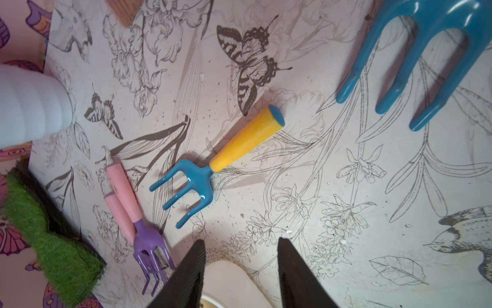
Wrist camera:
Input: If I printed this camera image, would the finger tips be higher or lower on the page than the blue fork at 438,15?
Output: Lower
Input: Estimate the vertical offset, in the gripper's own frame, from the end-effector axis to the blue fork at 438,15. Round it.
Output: Up 11 cm
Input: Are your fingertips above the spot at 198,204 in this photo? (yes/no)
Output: No
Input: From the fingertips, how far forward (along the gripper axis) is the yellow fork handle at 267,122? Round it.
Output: 10 cm
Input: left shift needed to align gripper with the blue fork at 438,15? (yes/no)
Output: No
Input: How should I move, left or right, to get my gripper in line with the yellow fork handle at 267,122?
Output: Right
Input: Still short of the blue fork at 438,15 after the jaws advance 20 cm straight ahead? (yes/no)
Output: No
